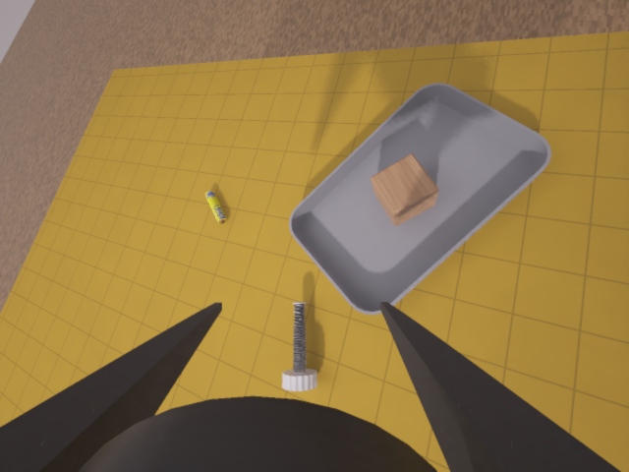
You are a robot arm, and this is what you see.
As seen in the photo, which lies farther from the camera: the battery seen at column 215, row 207 or the bolt seen at column 300, row 373? battery
Which is nearest the camera out of pixel column 19, row 231 and the tray seen at column 464, row 174? tray seen at column 464, row 174
Pick the nearer of pixel column 511, row 158 and pixel column 231, row 378. pixel column 511, row 158
Which of these is closer to the viewer: pixel column 20, row 409 or the block seen at column 404, row 190? block seen at column 404, row 190
What depth would a depth sensor at the camera report for pixel column 269, row 95? [cm] 32.7
